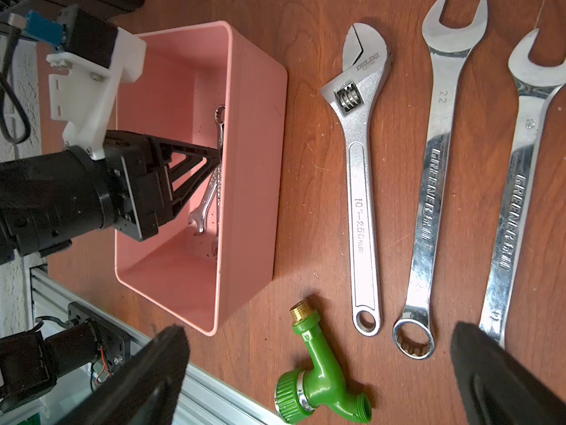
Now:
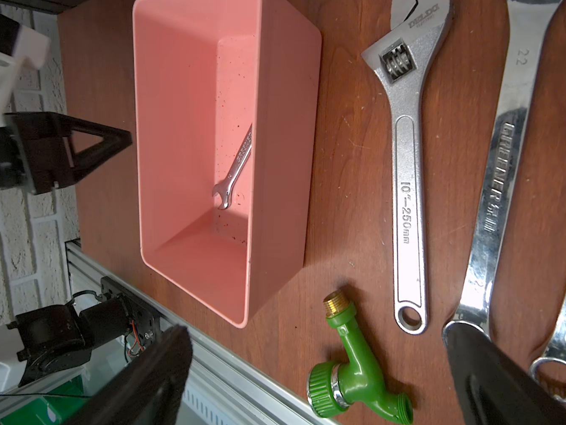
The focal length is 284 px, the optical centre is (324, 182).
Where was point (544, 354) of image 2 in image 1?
hidden
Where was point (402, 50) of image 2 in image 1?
[352, 88]
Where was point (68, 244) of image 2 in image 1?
[33, 270]
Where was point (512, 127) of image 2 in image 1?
[439, 152]
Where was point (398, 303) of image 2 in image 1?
[356, 308]
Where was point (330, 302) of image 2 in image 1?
[296, 310]
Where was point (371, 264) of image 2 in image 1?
[332, 273]
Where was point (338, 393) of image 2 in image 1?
[303, 398]
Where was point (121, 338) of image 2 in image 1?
[88, 366]
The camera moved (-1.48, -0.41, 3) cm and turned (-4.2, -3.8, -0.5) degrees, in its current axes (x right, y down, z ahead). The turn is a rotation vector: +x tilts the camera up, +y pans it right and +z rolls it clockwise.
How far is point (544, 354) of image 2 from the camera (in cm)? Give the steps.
Match in image 1: hidden, so can't triangulate
Depth by eye ≈ 17.3 cm
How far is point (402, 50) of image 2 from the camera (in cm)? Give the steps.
Match in image 1: (352, 88)
Lens distortion: small, but non-square pixels can throw off triangulation
Depth by eye ≈ 19.4 cm
